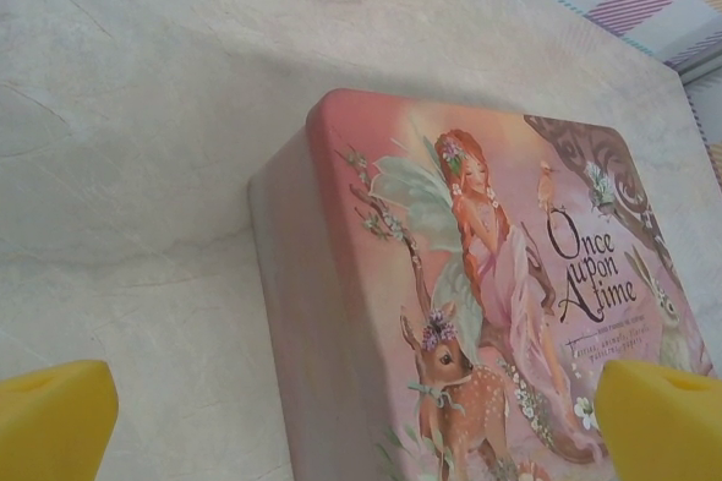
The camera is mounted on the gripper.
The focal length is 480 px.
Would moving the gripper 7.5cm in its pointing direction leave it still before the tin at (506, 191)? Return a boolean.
True
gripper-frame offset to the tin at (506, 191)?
Right: 7.4cm, down: 2.4cm, forward: 14.3cm
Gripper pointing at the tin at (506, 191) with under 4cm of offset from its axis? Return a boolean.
False
